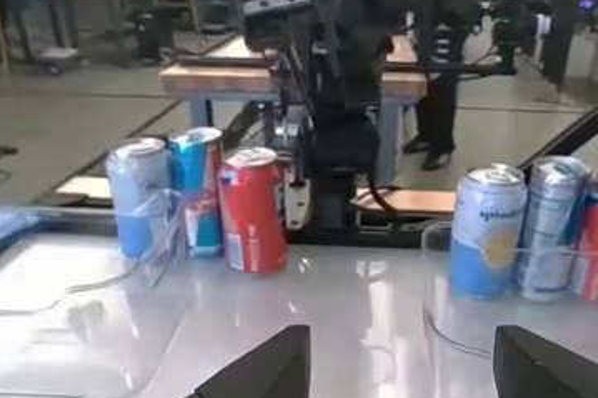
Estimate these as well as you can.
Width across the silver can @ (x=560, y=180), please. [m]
Maybe 0.052 meters.
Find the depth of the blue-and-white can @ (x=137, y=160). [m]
Approximately 0.535 meters.
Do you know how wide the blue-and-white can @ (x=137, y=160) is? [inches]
Probably around 2.2 inches.
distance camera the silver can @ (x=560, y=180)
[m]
Close to 0.487 meters.
